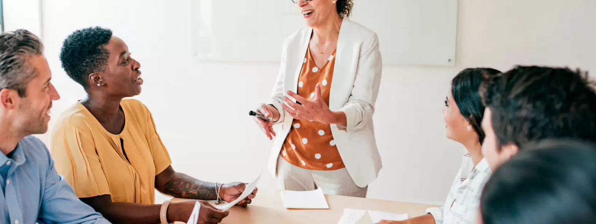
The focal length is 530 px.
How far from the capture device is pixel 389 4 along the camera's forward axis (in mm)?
3629

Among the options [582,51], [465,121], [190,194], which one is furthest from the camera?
[582,51]

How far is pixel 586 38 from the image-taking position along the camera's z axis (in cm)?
354

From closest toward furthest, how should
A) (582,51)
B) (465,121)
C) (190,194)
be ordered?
1. (465,121)
2. (190,194)
3. (582,51)

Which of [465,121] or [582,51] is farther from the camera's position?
[582,51]

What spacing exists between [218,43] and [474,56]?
182 centimetres

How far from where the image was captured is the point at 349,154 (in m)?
2.28

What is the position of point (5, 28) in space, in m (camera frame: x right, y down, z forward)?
(-2.17, -0.62, 3.85)

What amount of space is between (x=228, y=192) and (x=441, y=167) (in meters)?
2.26

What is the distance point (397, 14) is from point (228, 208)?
2.24m

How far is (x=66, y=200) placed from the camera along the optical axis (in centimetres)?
164

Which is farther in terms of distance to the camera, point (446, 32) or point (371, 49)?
point (446, 32)

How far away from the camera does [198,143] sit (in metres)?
4.10

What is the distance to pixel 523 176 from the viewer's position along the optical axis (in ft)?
1.63

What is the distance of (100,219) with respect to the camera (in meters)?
1.65

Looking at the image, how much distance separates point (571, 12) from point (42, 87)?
3308 millimetres

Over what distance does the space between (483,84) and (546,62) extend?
262 centimetres

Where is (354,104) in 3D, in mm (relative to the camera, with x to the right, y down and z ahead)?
(237, -33, 2211)

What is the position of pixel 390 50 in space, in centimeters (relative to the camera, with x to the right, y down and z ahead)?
(65, -43, 369)

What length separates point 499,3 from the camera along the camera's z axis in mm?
3561

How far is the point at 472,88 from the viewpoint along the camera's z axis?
1663mm

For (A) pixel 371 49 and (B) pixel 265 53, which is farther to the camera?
(B) pixel 265 53

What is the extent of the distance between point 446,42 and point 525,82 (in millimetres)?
2697
